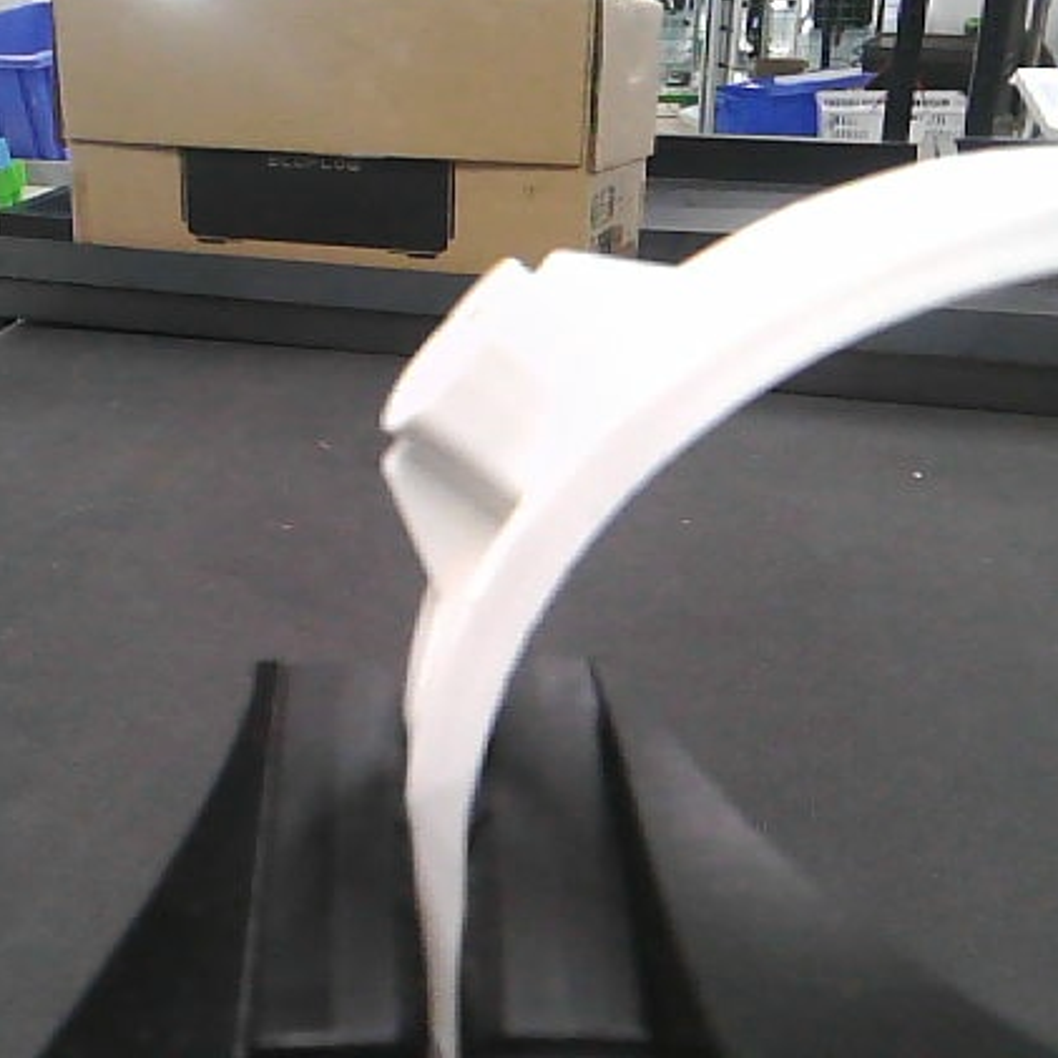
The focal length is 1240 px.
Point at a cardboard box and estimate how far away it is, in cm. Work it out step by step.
Pixel: (370, 126)
Edge pixels: (66, 128), (652, 128)
Apparent size = 652 − 66 = 586 px
Actual size ≈ 49.1 cm
Distance = focal length × actual size / apparent size = 1240 × 49.1 / 586 = 103.9 cm
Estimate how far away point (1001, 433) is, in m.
0.85
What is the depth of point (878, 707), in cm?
59.5
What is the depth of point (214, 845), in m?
0.09
